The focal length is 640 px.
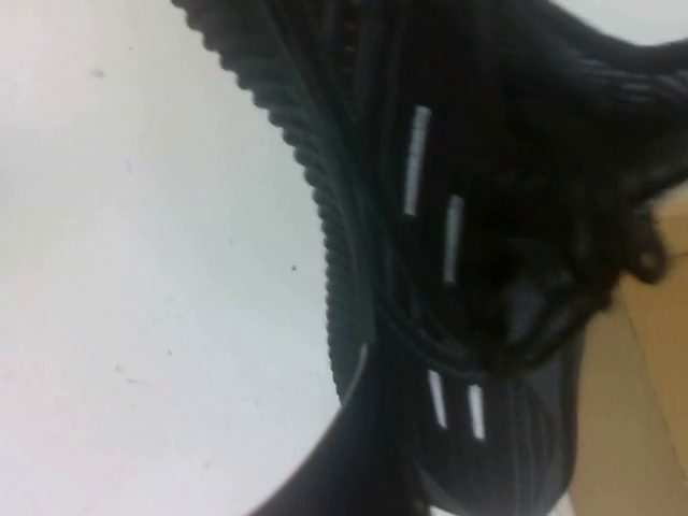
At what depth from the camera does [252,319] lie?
0.424 metres

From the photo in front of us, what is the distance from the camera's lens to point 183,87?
18.96 inches

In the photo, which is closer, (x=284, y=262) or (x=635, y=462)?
(x=635, y=462)

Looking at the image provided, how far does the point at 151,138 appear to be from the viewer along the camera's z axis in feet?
1.519

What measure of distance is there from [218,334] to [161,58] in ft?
0.719

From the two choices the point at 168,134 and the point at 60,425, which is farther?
the point at 168,134

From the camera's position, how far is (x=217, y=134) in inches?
18.54

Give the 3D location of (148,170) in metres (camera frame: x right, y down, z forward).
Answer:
(-0.130, -0.066, 0.454)

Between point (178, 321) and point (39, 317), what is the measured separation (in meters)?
0.085

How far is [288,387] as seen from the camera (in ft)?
1.343

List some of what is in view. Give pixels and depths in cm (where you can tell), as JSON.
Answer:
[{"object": "shoe", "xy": [474, 204]}, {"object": "white table", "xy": [139, 301], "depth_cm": 41.9}]

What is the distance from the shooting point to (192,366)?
1.339 feet

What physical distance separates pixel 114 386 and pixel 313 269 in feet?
0.480

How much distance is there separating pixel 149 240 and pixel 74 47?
166 millimetres

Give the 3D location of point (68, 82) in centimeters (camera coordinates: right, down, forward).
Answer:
(-19.2, -13.2, 47.1)

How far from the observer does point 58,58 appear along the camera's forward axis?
477 millimetres

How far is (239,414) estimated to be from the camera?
400 millimetres

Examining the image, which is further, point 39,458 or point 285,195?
point 285,195
